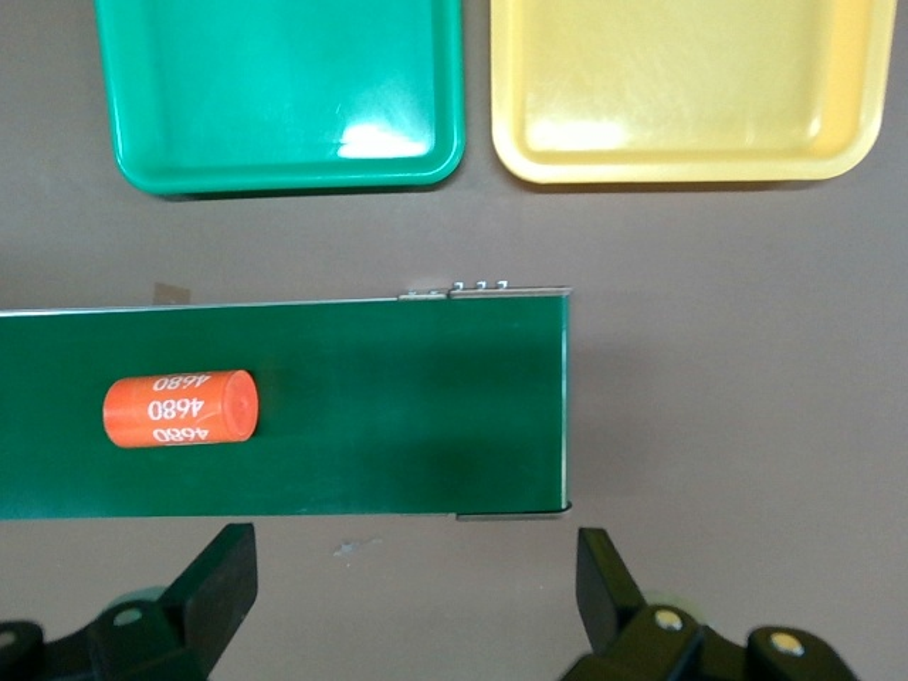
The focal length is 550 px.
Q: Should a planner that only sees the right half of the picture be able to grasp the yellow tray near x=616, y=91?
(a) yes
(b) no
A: (a)
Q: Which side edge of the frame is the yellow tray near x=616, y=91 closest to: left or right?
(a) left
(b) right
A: (b)
